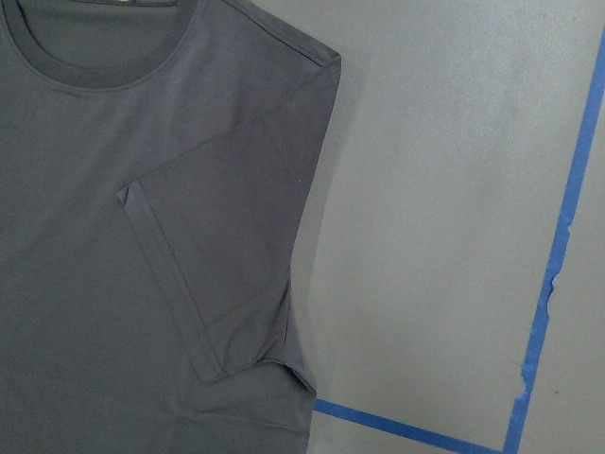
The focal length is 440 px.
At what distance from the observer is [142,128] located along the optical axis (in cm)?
36.8

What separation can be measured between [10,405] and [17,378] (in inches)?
0.95

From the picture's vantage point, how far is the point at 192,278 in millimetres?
354

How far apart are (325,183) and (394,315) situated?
0.114m

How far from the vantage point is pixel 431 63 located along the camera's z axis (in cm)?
33.3

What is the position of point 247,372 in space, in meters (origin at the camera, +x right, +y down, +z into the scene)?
(-0.045, 0.116, 0.345)

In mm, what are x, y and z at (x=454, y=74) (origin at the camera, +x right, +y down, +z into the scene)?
(114, -114, 330)

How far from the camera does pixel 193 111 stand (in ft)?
1.186

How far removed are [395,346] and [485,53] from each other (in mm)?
230

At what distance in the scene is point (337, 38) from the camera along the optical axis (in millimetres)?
345

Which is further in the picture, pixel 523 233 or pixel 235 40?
pixel 235 40

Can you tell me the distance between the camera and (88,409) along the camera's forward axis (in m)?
0.365

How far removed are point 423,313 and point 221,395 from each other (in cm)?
17.1

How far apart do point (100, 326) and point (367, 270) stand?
22.7 centimetres

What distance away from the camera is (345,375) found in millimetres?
335

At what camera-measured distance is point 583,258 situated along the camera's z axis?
0.312 m

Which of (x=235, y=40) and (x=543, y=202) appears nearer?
(x=543, y=202)

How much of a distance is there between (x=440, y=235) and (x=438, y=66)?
0.423ft

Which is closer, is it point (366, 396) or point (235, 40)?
point (366, 396)

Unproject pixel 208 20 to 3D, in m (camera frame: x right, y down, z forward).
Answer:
(-0.079, -0.170, 0.361)

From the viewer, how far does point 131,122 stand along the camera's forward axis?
1.212 feet
